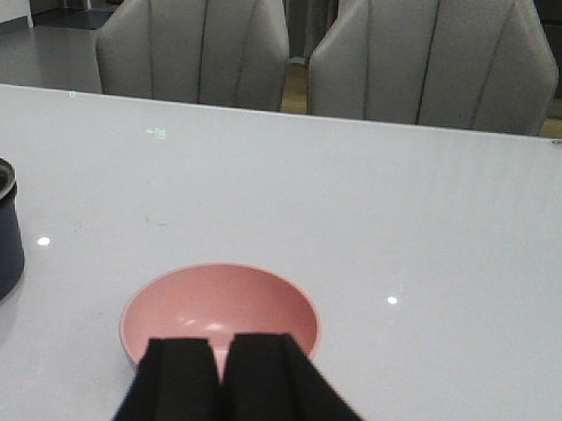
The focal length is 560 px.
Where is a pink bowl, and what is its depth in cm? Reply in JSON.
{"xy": [207, 301], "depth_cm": 43.4}
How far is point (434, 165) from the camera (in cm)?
73.3
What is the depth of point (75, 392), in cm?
39.9
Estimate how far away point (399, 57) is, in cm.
123.1
